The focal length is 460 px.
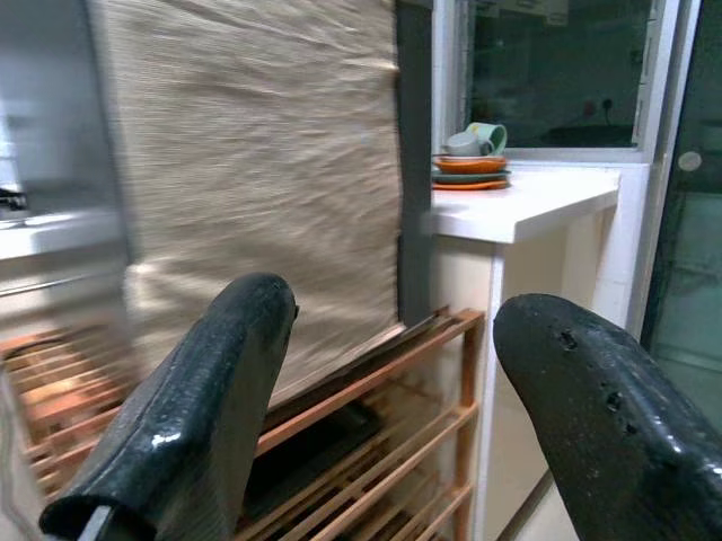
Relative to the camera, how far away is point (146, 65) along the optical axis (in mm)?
342

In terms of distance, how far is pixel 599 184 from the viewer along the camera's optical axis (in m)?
0.949

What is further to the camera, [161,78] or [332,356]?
[332,356]

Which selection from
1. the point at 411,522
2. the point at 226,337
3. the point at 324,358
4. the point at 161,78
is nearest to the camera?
the point at 226,337

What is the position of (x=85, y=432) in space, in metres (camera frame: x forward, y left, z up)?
(0.459, 0.276, -0.164)

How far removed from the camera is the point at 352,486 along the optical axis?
2.043 feet

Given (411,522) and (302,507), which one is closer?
(302,507)

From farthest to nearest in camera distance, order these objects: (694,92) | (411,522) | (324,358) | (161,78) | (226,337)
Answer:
(694,92)
(411,522)
(324,358)
(161,78)
(226,337)

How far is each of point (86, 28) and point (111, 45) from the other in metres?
0.025

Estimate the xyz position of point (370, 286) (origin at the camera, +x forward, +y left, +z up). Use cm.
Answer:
(54.4, -1.4, -2.1)

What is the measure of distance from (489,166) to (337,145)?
2.006ft

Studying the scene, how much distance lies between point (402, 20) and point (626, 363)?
531 mm

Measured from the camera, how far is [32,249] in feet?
2.303

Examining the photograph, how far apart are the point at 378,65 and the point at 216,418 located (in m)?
0.499

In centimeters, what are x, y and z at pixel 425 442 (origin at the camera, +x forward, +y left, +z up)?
(75.3, -11.1, -28.7)

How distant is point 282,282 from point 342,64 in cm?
41.7

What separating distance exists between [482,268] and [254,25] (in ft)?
1.628

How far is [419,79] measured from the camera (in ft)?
1.801

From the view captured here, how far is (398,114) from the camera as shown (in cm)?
53.4

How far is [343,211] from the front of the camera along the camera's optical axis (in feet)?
1.611

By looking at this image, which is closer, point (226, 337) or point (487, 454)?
point (226, 337)

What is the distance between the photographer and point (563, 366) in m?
0.075

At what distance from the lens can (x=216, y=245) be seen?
0.399 meters
